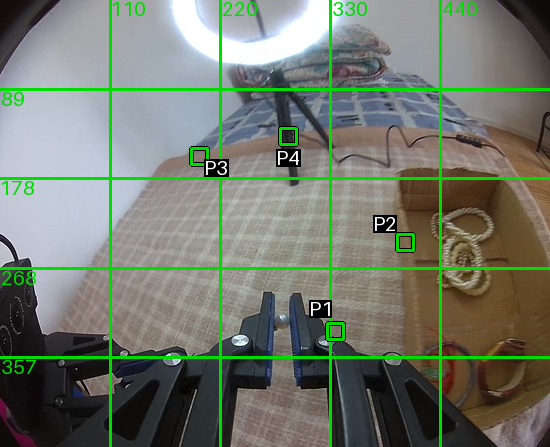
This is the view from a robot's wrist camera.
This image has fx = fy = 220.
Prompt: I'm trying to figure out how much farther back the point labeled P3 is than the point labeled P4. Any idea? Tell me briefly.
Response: Around 0.248 m deeper.

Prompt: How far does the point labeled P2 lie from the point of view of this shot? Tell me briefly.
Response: Estimated at 0.165 m.

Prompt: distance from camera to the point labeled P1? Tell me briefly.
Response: The depth is 0.185 m.

